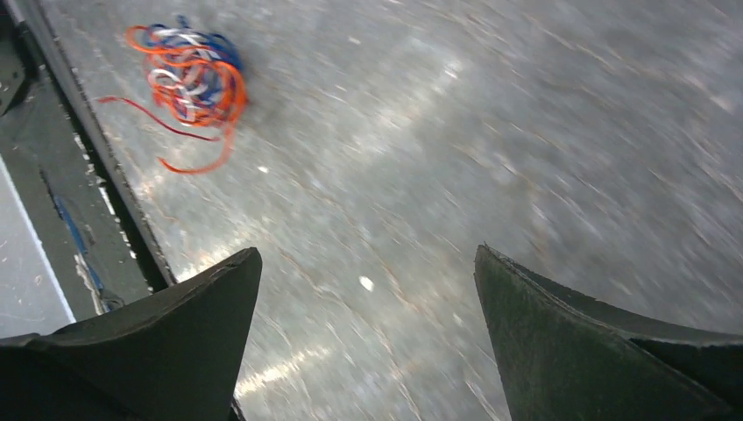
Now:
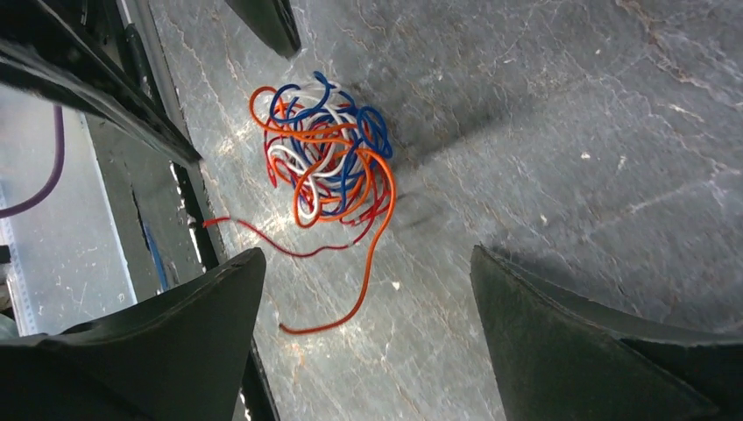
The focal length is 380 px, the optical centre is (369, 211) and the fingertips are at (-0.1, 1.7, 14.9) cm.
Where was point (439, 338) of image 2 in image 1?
[297, 197]
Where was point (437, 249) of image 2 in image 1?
[284, 131]
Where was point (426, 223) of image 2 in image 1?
[274, 115]
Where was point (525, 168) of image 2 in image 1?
[325, 59]
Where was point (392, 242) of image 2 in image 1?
[254, 137]
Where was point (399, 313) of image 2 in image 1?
[269, 189]
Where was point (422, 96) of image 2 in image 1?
[257, 28]
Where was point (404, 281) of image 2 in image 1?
[268, 164]
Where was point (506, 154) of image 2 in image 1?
[313, 52]
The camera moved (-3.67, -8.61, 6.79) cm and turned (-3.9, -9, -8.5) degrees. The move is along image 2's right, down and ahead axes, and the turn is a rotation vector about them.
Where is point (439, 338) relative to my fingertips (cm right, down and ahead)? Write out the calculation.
Match in image 1: (297, 197)
Lens distortion: small
Corrected for the turn = (297, 197) rotated by (3.9, 9, 8.5) degrees = (362, 165)
Shift in y = 165 - 338 = -173 px
Pixels from centre = 165 - 211 = -46 px
Depth = (focal length × move down - pixels from centre × move ahead) / shift = (380 × (-8.61) - (-46) × 6.79) / (-173) = (-3271.8 - (-312.34)) / (-173) = -2959.46 / (-173) = 17.1 cm
Right of the camera = (x - centre x) × depth / focal length = (439 - 369) × 17.1 / 380 = 3.1 cm
Down from the camera = (y - centre y) × depth / focal length = (338 - 211) × 17.1 / 380 = 5.7 cm
Offset = (right, down, depth) - fingertips = (3.1, 5.7, 17.1) - (-0.1, 1.7, 14.9) = (3.2, 4.0, 2.2) cm
Between the fingers? no
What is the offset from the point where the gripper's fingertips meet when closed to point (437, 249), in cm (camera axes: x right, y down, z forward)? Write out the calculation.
Match in image 1: (284, 131)
Lens distortion: small
Corrected for the turn = (284, 131) rotated by (3.9, 9, 8.5) degrees = (358, 98)
Shift in y = 98 - 249 = -151 px
Pixels from centre = 98 - 211 = -113 px
Depth = (focal length × move down - pixels from centre × move ahead) / shift = (380 × (-8.61) - (-113) × 6.79) / (-151) = (-3271.8 - (-767.27)) / (-151) = -2504.53 / (-151) = 16.6 cm
Right of the camera = (x - centre x) × depth / focal length = (437 - 369) × 16.6 / 380 = 3.0 cm
Down from the camera = (y - centre y) × depth / focal length = (249 - 211) × 16.6 / 380 = 1.7 cm
Offset = (right, down, depth) - fingertips = (3.0, 1.7, 16.6) - (-0.1, 1.7, 14.9) = (3.1, 0.0, 1.7) cm
Between the fingers? maybe
